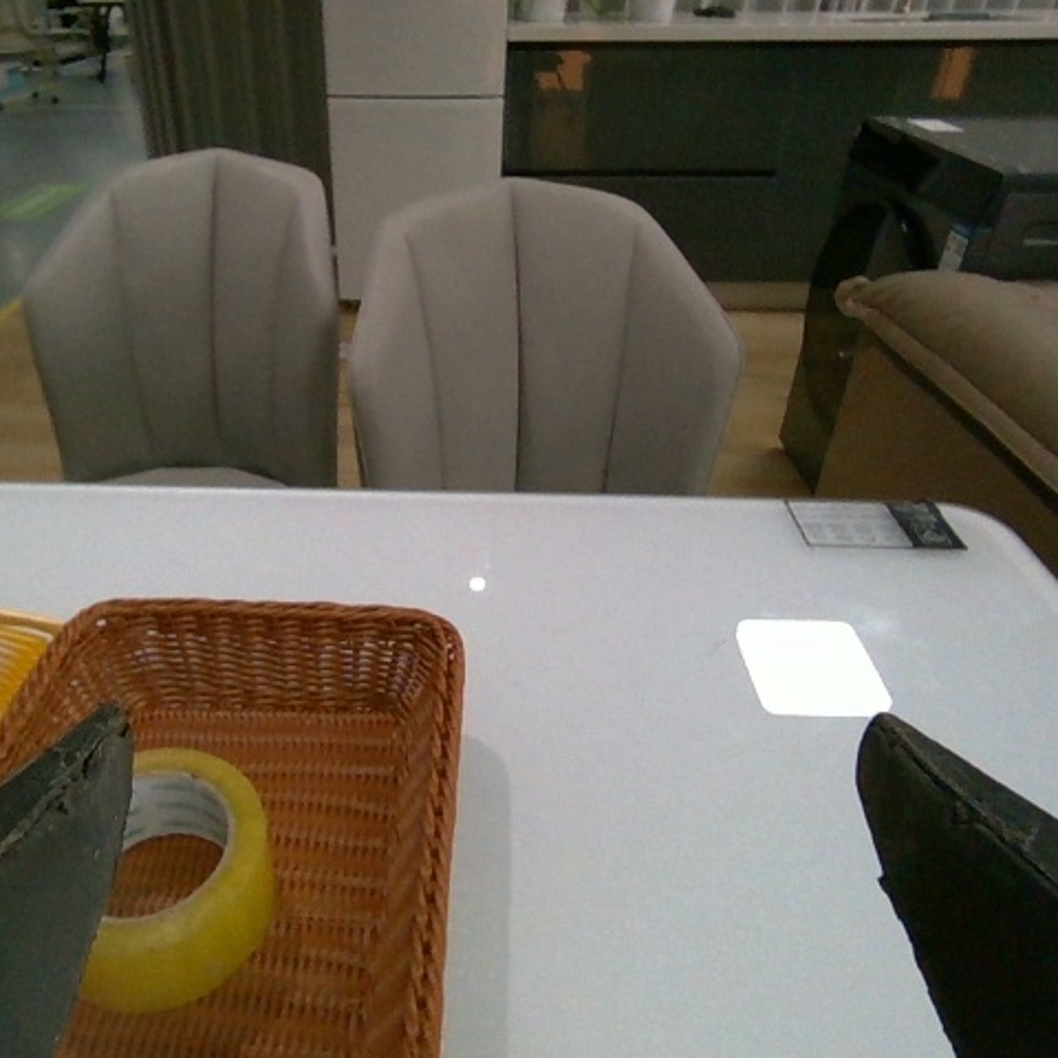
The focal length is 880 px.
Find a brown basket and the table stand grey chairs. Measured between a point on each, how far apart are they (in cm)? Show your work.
Brown basket: pixel (360, 640), depth ≈ 54.3 cm
Table stand grey chairs: pixel (382, 331), depth ≈ 93.2 cm
Gap in the image plane ≈ 28.3 cm
Depth gap = 93.2 − 54.3 = 38.9 cm
Straight-line distance = √(gap in the image plane² + depth gap²) = √(28.3² + 38.9²) = 48.1 cm
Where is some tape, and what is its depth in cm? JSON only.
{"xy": [177, 876], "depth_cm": 45.6}
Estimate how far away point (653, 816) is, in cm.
51.2
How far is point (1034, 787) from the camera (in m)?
0.541
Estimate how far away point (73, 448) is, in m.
1.180
